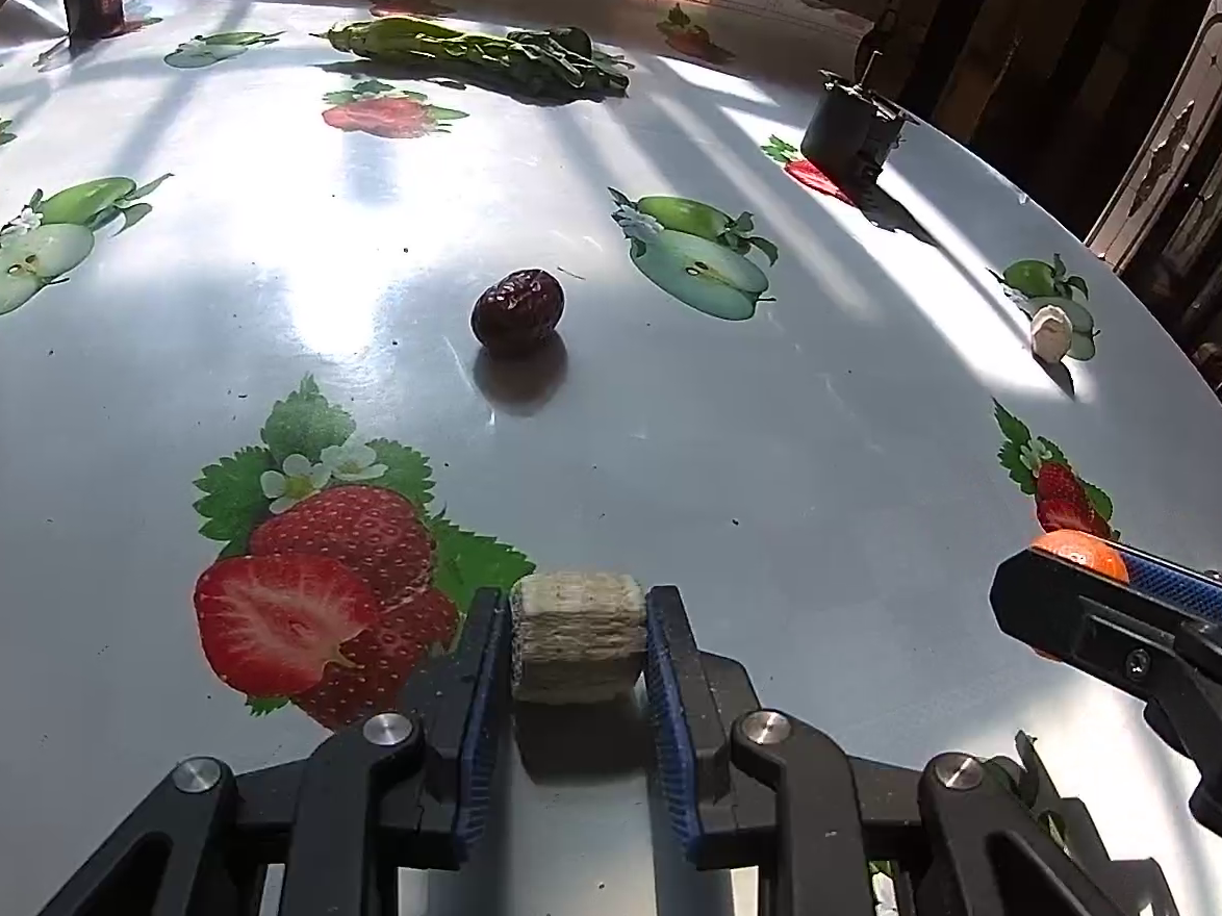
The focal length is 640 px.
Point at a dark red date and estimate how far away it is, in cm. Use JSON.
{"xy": [517, 312], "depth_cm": 17.1}
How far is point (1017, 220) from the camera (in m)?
0.369
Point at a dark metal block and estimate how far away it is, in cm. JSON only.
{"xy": [849, 127], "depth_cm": 34.5}
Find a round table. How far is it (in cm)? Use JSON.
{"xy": [788, 465], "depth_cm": 18.1}
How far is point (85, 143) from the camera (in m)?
0.224
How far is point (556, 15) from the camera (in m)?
0.487
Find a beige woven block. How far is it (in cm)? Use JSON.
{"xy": [577, 640], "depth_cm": 10.8}
